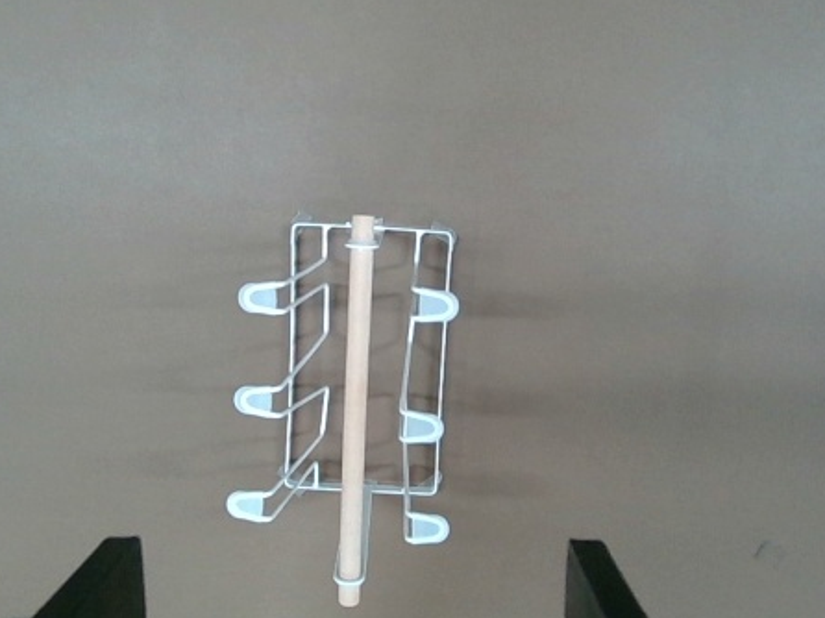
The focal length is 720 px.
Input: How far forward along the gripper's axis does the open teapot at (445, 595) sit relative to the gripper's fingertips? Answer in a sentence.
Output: The camera can't see the open teapot from here.
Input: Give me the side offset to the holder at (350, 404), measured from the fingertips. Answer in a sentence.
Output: In the left-right direction, the holder at (350, 404) is displaced from the claw by 0.8 inches to the left.
